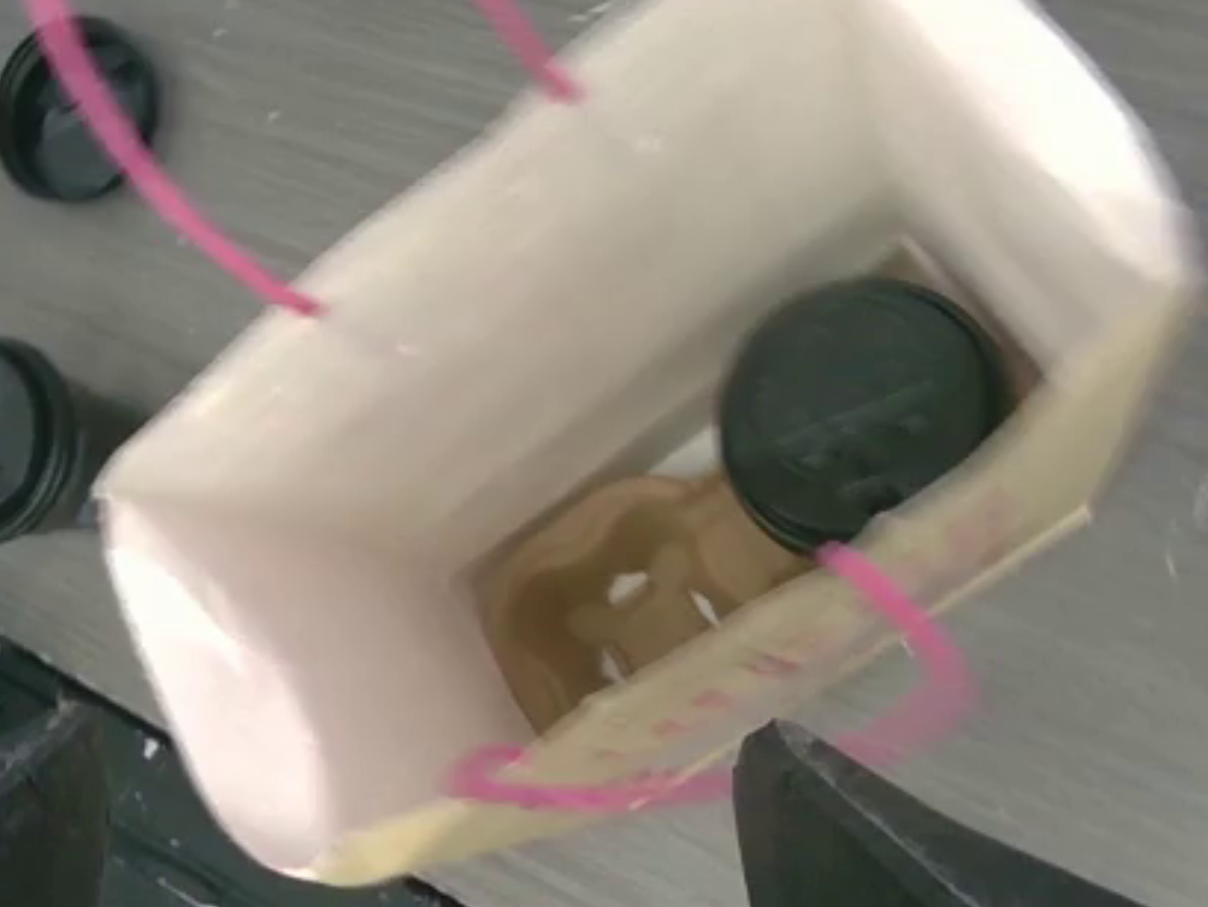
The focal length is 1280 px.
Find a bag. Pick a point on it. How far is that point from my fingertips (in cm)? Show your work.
Where the fingertips would meet: pixel (419, 747), depth ≈ 14.9 cm
Bag: pixel (822, 116), depth ≈ 33.2 cm
Ahead = object depth - fingertip depth = 33.2 - 14.9 = 18.3 cm
Right of the fingertips ≈ 10.1 cm
Down from the fingertips ≈ -14.2 cm
Total distance = √(ahead² + right² + down²) = √(18.3² + 10.1² + (-14.2)²) = 25.3 cm
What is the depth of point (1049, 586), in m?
0.471
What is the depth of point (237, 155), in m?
0.612
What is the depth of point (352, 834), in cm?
28.4
